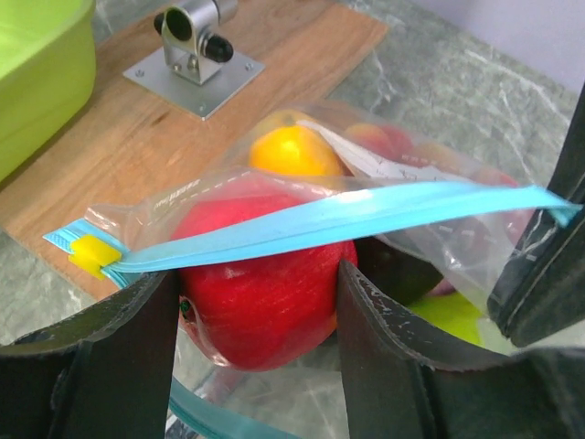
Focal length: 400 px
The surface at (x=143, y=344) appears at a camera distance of 3.6 in.
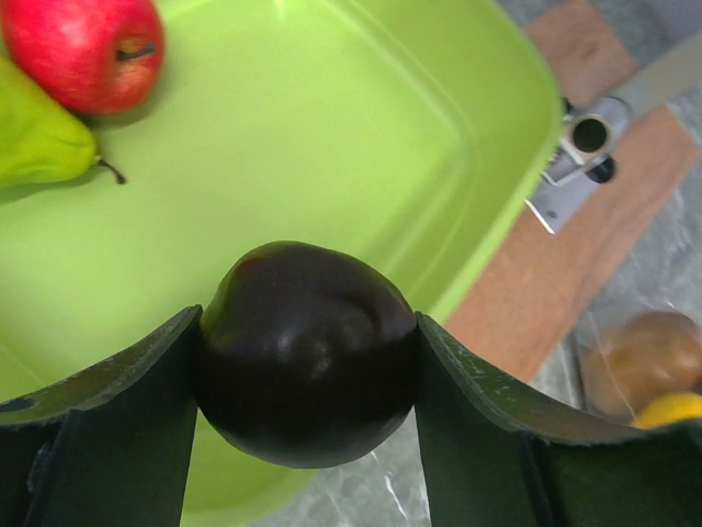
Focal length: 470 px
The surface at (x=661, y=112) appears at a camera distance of 20.4 in.
